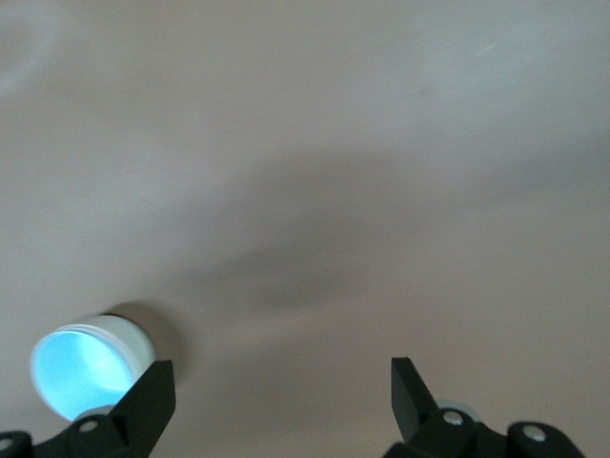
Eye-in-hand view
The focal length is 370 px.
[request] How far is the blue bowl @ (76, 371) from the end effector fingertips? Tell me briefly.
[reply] About 36.7 cm from the blue bowl @ (76, 371).
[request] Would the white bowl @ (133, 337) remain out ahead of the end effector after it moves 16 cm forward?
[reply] Yes
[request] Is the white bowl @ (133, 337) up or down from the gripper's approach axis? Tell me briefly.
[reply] It's down.
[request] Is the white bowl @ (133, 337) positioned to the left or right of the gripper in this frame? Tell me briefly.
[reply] Left for the white bowl @ (133, 337).
